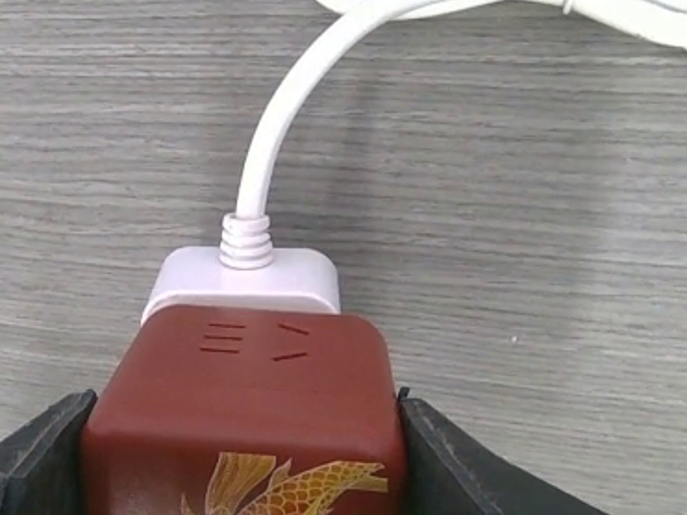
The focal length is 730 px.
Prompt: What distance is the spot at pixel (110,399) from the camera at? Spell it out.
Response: one hundred twenty-three millimetres

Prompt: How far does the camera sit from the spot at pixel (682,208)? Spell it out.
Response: two hundred thirteen millimetres

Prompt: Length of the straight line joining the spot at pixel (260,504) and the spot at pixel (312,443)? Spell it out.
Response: fourteen millimetres

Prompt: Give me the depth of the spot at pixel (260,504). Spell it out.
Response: one hundred nineteen millimetres

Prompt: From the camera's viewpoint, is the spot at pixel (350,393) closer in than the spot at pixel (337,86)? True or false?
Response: true

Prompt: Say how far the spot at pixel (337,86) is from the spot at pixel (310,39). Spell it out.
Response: sixteen millimetres

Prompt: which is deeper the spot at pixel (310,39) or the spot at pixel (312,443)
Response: the spot at pixel (310,39)

